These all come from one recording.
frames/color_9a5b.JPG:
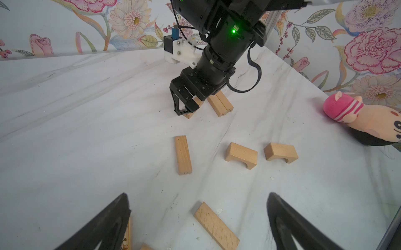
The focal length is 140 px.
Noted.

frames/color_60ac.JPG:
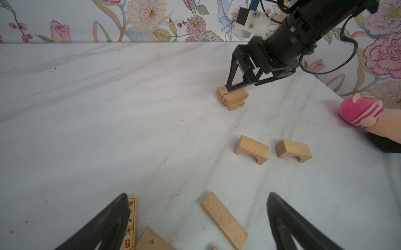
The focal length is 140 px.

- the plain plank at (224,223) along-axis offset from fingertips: 6 centimeters
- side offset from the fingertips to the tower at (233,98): 9 centimeters right
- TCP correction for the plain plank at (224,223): 4 centimeters right, 13 centimeters down
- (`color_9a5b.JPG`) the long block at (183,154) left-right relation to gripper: left
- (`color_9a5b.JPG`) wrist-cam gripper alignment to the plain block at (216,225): 3 centimeters right, 15 centimeters down
